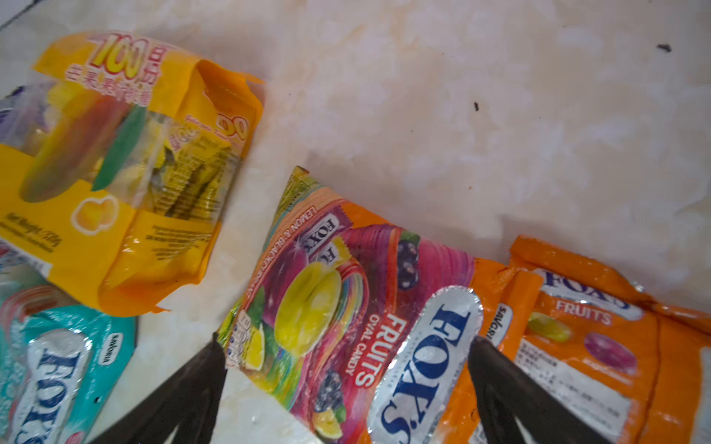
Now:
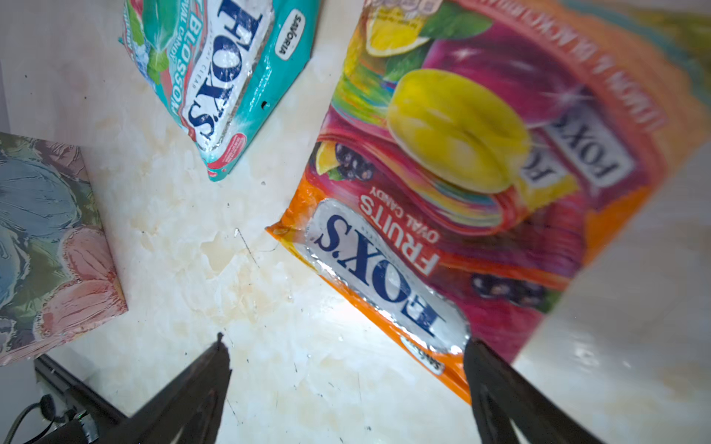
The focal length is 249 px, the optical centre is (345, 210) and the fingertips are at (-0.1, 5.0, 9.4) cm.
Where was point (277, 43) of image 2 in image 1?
[100, 358]
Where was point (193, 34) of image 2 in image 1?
[17, 376]
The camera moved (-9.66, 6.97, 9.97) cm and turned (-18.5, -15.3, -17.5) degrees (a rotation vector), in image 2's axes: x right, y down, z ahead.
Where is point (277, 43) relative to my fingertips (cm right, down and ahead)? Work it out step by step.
Match in image 1: (100, 358)
Lens distortion: small, but non-square pixels can throw off triangulation
Estimated depth ~ 13.7 cm
Right of the camera ~ -3.7 cm
Down from the camera ~ -8.6 cm
Offset = (right, down, depth) - fingertips = (-3.7, -8.6, 13.7) - (-0.1, 5.0, 9.4) = (-3.6, -13.6, 4.3) cm
Between the fingers? no
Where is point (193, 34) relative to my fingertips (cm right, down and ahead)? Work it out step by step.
Match in image 1: (17, 376)
Lens distortion: small, but non-square pixels can throw off triangulation
Estimated depth ~ 14.1 cm
Right of the camera ~ -8.6 cm
Down from the camera ~ -9.3 cm
Offset = (right, down, depth) - fingertips = (-8.6, -9.3, 14.1) - (-0.1, 5.0, 9.4) = (-8.5, -14.3, 4.7) cm
Between the fingers? no
